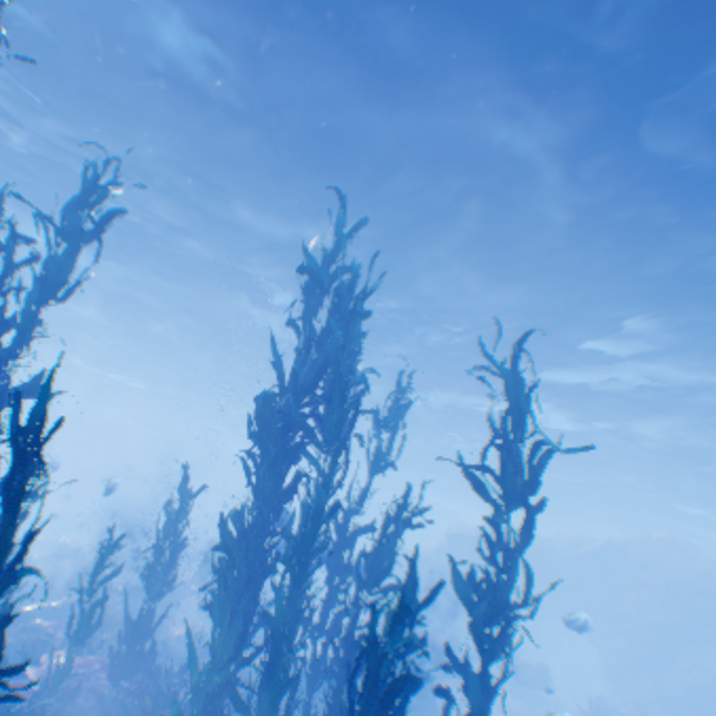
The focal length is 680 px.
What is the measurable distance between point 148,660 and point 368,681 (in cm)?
727

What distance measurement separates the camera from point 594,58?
1155cm

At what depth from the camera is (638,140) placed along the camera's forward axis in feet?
42.9

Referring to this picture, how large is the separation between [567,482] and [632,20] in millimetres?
33979

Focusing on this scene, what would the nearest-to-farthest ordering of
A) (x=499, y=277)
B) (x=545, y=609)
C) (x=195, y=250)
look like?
1. (x=499, y=277)
2. (x=195, y=250)
3. (x=545, y=609)

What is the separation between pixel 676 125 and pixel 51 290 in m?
10.4

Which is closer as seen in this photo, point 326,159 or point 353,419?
point 353,419

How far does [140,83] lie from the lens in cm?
1439

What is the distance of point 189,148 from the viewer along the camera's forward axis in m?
16.4

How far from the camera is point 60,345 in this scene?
4156 cm

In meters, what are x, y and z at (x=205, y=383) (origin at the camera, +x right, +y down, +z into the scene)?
(-9.62, 1.67, 41.12)

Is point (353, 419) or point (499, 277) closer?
point (353, 419)

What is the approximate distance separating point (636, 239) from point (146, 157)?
11622mm

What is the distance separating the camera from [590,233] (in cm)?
1612

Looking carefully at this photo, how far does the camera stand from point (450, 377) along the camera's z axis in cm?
2801

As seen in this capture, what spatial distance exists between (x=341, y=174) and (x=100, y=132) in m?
6.10

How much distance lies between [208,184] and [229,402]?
94.0 feet

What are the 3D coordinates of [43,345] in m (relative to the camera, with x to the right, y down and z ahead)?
(-21.21, -0.83, 42.98)

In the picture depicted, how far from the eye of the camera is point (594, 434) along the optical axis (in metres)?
30.6

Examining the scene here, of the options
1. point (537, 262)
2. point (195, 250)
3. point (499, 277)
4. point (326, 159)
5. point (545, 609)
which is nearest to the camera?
point (326, 159)

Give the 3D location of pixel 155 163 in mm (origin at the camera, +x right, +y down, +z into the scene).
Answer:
(-5301, -4932, 17355)

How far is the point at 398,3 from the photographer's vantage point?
11.2m
